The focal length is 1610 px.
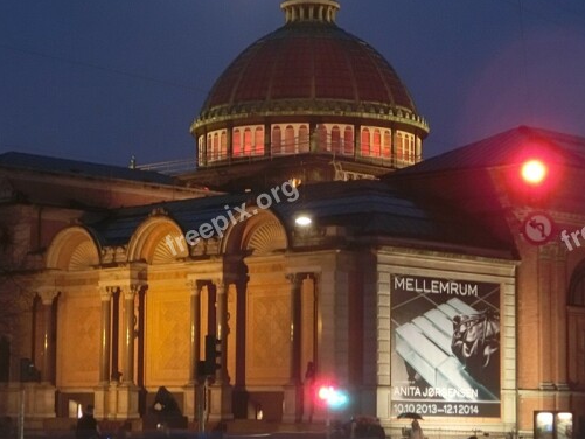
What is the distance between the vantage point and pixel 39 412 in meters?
76.4

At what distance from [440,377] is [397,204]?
27.0 ft

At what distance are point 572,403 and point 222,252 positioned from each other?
16876mm

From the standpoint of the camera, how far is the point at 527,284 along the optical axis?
232 ft

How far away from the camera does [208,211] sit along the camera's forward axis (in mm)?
74639

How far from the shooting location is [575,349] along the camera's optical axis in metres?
72.5

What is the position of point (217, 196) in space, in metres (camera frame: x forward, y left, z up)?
(76.72, 3.57, 1.09)

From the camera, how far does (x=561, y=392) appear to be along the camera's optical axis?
70.3 metres

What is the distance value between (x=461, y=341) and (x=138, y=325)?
15469 millimetres

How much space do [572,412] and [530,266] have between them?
903cm

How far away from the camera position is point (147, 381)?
74.0 m

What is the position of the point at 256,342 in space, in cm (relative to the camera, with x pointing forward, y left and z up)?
(6983, 157, -536)

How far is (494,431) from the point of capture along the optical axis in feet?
223

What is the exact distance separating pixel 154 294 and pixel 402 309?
13.8m

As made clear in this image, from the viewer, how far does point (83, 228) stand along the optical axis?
245 ft

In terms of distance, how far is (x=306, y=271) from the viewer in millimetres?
65750

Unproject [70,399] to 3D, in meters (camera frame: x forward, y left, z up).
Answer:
(76.45, 10.59, -8.61)

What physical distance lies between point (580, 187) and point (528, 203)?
308 cm
